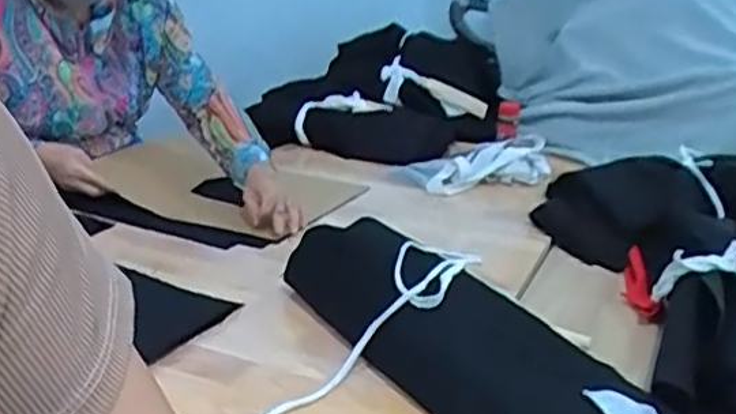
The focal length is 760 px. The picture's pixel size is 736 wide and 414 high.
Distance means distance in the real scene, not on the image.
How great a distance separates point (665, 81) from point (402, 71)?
52.8 centimetres

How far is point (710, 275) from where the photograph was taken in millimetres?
840

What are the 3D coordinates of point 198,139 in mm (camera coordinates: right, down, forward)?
(-289, -115, 1289)

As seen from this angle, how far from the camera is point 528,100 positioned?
74.46 inches

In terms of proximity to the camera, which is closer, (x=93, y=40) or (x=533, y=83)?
(x=93, y=40)

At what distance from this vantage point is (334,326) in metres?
0.866

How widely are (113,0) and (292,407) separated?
791mm

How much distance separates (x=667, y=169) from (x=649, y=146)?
141 millimetres

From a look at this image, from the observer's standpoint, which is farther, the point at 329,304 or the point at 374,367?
the point at 329,304

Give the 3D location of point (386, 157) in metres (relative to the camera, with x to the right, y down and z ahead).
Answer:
(0.035, -0.095, 1.448)

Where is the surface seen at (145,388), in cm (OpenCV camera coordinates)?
(-9.0, 7.3, 30.3)

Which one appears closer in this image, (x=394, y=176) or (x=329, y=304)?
(x=329, y=304)

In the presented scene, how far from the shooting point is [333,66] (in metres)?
1.905

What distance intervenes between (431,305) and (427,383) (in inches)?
3.21

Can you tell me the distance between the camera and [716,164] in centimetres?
123.2

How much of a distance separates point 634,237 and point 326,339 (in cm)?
51.9

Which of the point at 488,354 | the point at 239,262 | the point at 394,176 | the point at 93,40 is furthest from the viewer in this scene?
the point at 394,176

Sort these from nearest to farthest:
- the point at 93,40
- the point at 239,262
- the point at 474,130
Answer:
1. the point at 239,262
2. the point at 93,40
3. the point at 474,130

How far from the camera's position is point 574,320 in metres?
0.980

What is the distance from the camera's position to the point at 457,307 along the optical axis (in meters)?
0.816

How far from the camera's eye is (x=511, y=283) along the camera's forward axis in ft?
3.703

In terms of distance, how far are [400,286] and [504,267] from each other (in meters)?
0.381

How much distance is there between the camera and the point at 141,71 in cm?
125.0
